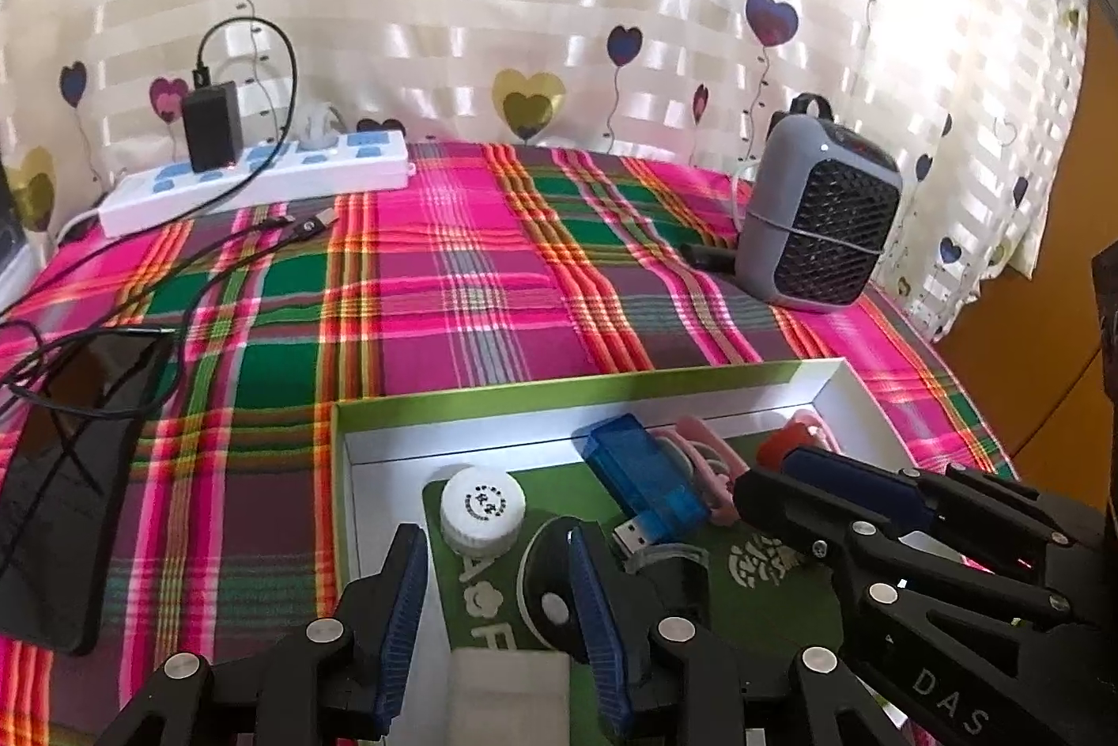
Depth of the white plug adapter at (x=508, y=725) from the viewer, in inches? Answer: 4.2in
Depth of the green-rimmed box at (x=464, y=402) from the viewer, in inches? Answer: 6.4in
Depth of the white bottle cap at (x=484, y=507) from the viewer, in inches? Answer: 5.9in
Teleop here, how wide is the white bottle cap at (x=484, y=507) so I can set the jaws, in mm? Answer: 27mm
